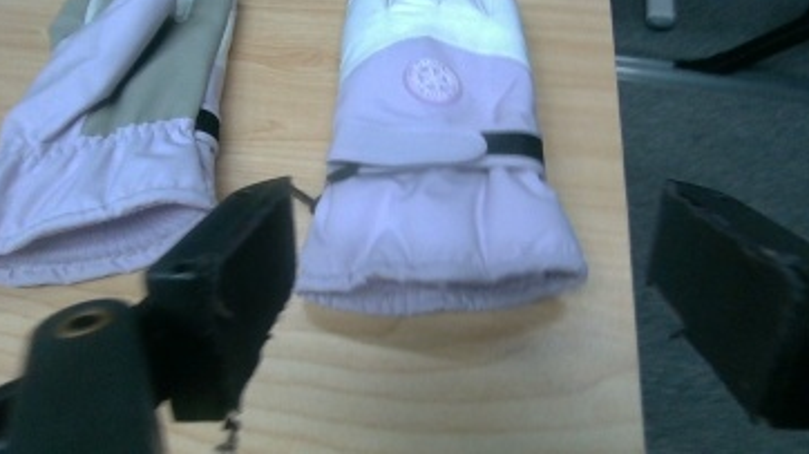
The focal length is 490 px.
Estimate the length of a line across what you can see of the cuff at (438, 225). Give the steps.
Real size: about 5.7 cm
Edge pixels: (435, 171), (444, 309)
Size in pixels = sqrt((444 - 435)^2 + (309 - 171)^2) = 138 px
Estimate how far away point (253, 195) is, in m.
0.091
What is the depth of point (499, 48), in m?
0.257
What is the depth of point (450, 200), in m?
0.198
